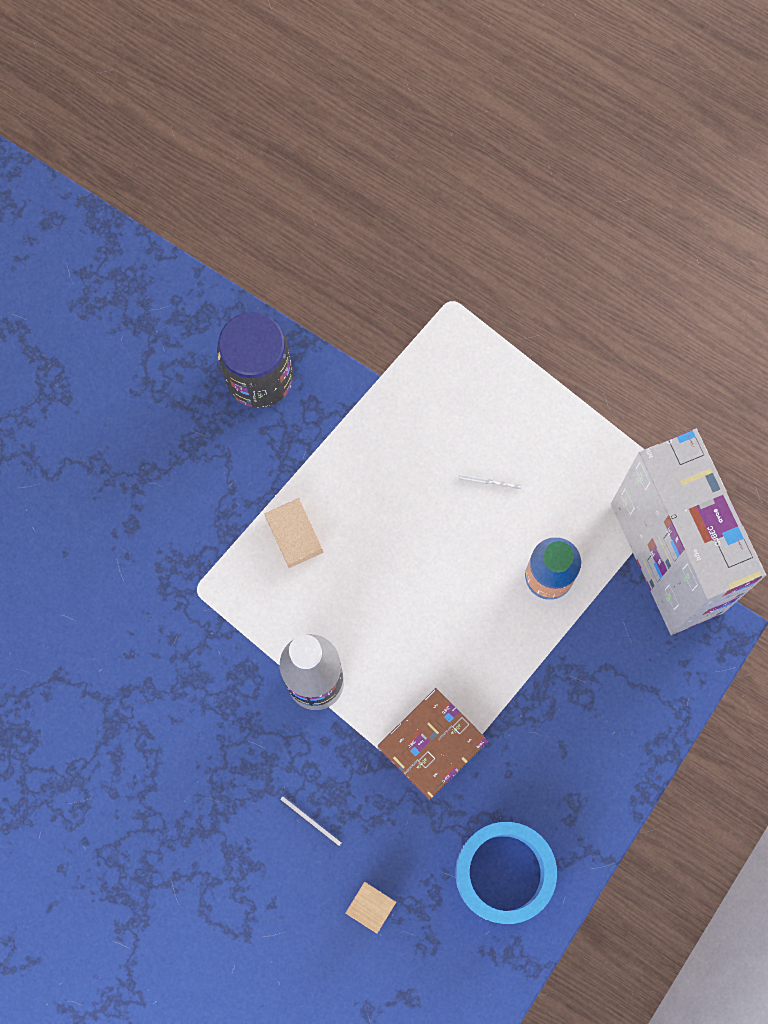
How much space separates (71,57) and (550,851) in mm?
1581

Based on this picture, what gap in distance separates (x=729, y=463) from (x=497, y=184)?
0.561m

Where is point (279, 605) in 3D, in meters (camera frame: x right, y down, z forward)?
(-0.113, 0.101, 1.829)

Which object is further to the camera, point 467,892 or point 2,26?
point 2,26

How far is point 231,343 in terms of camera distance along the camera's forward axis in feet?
5.817

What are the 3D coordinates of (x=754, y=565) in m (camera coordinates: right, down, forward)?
(0.352, 0.051, 1.613)

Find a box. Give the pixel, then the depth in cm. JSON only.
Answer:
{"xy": [685, 532], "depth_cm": 162.1}

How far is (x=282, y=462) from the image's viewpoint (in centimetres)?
186.5

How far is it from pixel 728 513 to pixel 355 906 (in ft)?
1.773

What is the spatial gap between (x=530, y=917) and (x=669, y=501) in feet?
1.456

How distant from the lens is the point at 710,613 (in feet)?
5.775

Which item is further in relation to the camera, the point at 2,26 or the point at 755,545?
the point at 2,26

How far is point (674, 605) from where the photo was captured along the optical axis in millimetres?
1748

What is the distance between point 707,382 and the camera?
2.560 m

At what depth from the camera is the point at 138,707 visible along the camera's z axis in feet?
5.924

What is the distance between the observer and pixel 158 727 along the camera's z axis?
5.908ft

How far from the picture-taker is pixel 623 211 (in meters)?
2.623

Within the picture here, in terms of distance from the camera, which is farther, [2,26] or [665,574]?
[2,26]
